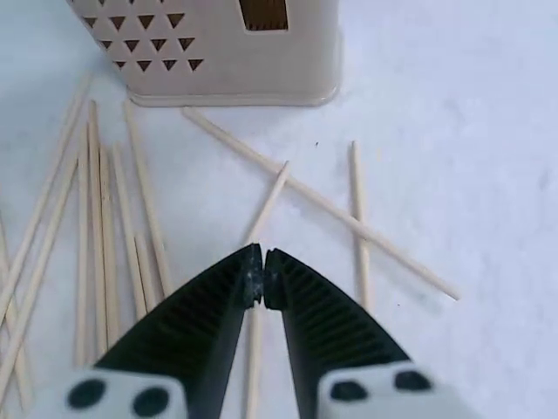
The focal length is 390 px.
Work out how far the spot at (68, 218) is from the camera's viewpoint.
A. 6 cm B. 25 cm C. 10 cm D. 16 cm
B. 25 cm
depth of the single chopstick at (270, 196)
A. 23 cm B. 56 cm C. 36 cm D. 88 cm
A. 23 cm
Is the basket at (218, 52) nearer than 50 cm to the camera or not?
A. No B. Yes
B. Yes
Distance of the spot at (51, 51) from camera < 15 cm?
A. Yes B. No
B. No
depth of the spot at (517, 334)
A. 9 cm B. 18 cm
B. 18 cm
